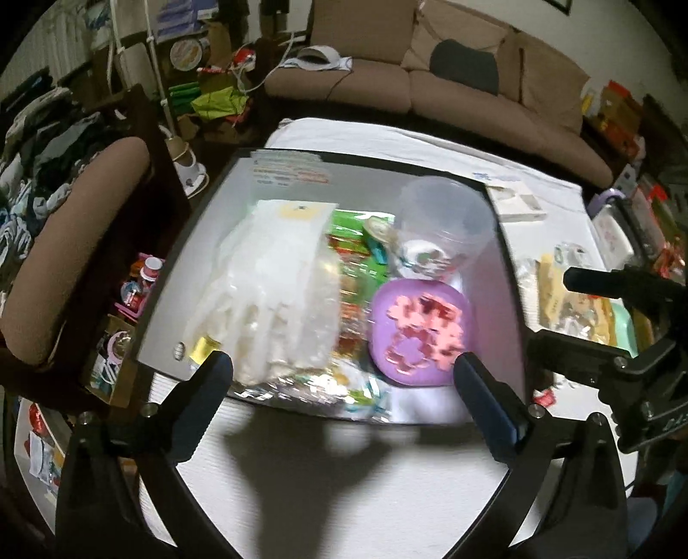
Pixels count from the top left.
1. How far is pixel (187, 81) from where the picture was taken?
I'd say 100.2 cm.
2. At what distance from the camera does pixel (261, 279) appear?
About 22.8 cm from the camera.
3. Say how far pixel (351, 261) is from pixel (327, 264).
They're about 8.2 cm apart.
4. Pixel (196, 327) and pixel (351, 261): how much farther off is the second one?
Pixel (351, 261) sits 13.9 cm further back.
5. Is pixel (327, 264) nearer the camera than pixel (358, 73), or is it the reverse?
Looks like pixel (327, 264).
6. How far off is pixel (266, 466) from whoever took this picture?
The depth is 21.6 cm.
